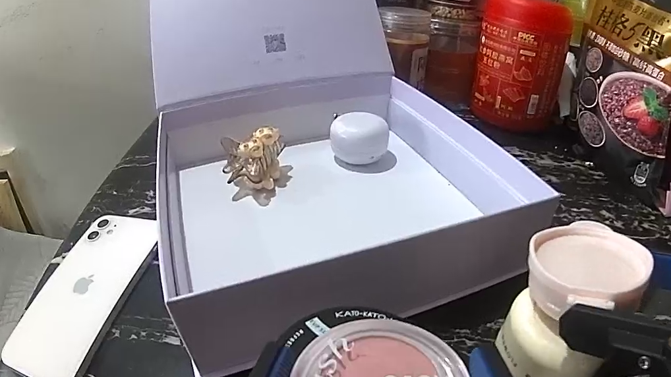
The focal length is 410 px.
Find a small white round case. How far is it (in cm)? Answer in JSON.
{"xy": [360, 138], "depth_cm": 32.0}
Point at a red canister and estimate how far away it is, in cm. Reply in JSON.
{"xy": [521, 62], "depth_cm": 37.8}
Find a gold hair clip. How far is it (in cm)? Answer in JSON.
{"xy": [254, 165], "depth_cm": 28.7}
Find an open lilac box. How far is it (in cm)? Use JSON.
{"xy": [363, 280], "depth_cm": 19.2}
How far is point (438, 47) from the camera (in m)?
0.41
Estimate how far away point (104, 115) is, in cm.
54.6
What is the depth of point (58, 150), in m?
0.57
